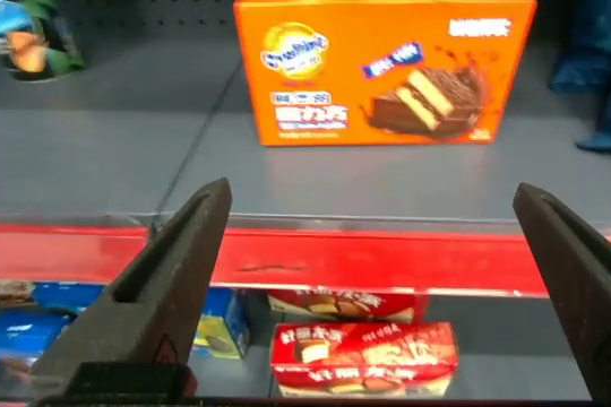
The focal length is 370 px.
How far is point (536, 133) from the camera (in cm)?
28.1
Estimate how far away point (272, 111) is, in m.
0.256
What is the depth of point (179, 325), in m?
0.084
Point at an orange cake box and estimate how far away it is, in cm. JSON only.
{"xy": [384, 69], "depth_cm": 23.7}
